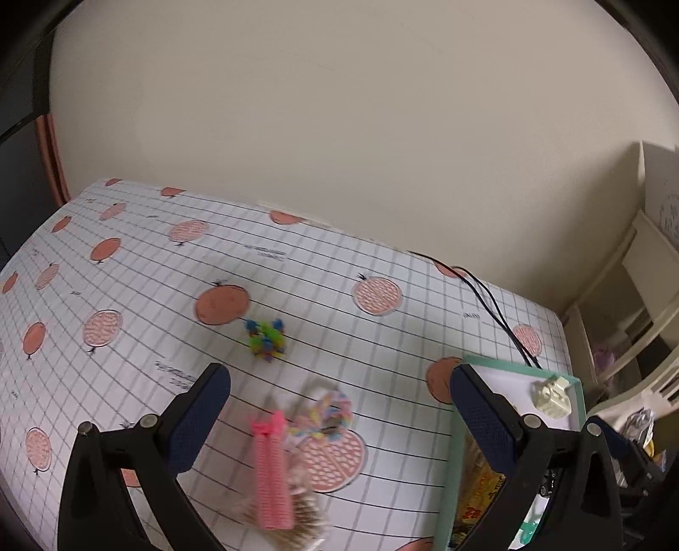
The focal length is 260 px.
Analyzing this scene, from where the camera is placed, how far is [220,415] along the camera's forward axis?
0.694ft

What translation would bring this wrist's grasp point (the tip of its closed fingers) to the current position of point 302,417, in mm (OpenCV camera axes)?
(-30, 73, 73)

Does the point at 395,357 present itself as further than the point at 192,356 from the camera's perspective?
Yes

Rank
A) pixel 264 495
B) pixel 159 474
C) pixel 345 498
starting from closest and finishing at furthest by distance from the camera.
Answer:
pixel 159 474
pixel 264 495
pixel 345 498

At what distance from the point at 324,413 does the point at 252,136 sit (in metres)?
0.474

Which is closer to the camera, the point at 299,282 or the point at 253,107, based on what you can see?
the point at 299,282

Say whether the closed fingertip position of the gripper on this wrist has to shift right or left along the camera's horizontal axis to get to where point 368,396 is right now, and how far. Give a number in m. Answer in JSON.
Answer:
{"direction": "right", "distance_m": 0.032}

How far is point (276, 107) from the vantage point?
14.30 inches

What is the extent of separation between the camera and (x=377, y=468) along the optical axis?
201 mm

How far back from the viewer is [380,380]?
265mm

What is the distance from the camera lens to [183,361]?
239mm

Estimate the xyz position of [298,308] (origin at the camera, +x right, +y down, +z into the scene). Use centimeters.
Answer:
(-4.7, 2.1, 31.1)

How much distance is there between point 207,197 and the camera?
44.5 cm

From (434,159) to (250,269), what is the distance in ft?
1.082

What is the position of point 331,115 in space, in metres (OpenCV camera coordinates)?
(-0.012, -0.287, 0.356)

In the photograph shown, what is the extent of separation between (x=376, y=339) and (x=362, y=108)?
0.345 m

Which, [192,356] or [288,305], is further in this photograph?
[288,305]

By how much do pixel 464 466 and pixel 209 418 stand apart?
9.82 inches

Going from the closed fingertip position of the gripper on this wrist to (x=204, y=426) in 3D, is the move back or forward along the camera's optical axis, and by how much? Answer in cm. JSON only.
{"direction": "back", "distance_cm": 5.6}

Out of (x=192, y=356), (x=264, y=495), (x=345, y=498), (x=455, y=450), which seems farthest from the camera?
(x=192, y=356)

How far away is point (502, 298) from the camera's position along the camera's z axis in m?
0.381

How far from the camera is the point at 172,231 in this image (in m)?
0.372

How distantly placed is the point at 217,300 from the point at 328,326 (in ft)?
0.467

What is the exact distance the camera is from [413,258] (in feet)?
1.329

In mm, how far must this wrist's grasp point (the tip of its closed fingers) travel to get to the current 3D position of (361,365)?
153

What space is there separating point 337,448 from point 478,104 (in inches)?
18.73

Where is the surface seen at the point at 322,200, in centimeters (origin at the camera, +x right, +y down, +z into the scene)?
(-2.9, -17.2, 47.3)
